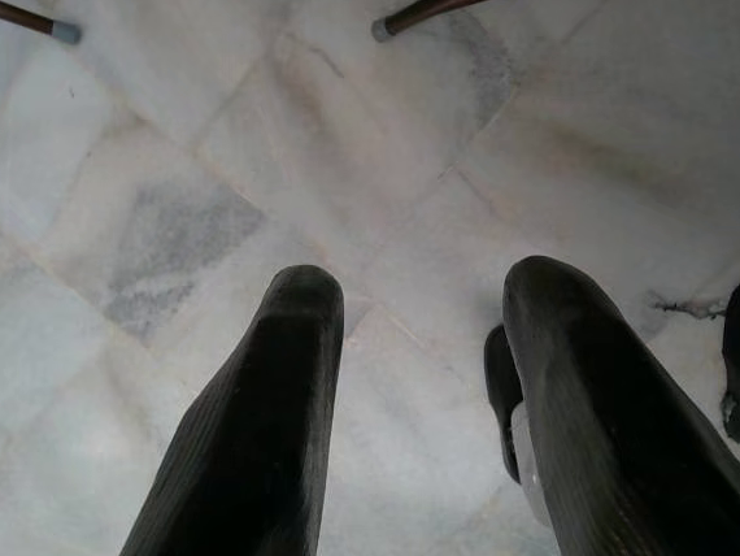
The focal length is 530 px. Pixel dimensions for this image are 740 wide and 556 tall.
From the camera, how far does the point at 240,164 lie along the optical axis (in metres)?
0.688

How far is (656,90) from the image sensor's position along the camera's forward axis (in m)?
0.610

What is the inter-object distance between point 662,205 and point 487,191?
0.208m

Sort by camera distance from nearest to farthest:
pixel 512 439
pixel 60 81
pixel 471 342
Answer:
pixel 512 439 < pixel 471 342 < pixel 60 81

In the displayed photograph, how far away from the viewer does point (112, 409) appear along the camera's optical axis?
2.438ft

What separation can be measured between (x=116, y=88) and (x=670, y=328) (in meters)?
0.777

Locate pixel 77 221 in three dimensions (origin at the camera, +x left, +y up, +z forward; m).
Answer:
(0.403, 0.078, 0.734)

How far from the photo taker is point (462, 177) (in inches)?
25.30

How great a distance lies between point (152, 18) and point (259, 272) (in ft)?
1.204

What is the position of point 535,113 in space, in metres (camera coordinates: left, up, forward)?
(-0.202, 0.200, 0.625)

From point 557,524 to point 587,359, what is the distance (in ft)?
0.082

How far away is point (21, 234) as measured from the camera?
750mm

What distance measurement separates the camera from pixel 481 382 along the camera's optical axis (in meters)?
0.652

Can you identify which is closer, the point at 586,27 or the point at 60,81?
the point at 586,27

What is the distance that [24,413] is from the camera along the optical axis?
0.768m

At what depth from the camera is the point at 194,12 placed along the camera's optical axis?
27.01 inches

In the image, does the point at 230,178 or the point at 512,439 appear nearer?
the point at 512,439

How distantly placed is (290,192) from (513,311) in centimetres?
60.6

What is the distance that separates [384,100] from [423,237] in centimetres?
17.8

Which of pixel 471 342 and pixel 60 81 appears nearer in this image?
pixel 471 342

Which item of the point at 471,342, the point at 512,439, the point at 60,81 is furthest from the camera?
the point at 60,81

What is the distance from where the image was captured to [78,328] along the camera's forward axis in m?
0.744

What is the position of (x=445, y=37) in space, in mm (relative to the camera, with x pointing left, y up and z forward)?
(-94, 298, 635)
